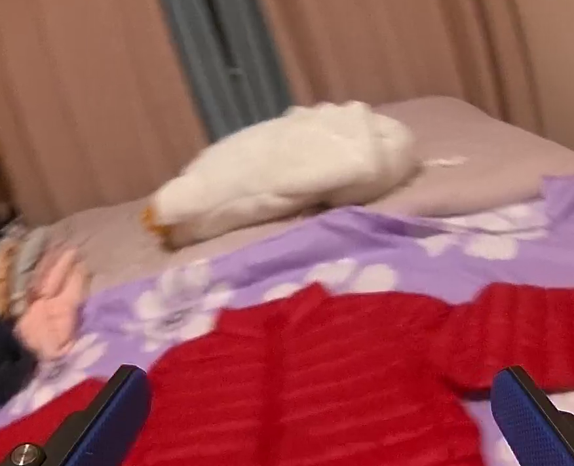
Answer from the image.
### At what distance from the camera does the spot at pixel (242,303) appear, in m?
Roughly 0.691 m

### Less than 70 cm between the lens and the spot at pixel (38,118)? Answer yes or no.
No

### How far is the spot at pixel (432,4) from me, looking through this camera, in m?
Roughly 1.227 m

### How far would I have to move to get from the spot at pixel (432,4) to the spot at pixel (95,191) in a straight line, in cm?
Roughly 151.2 cm

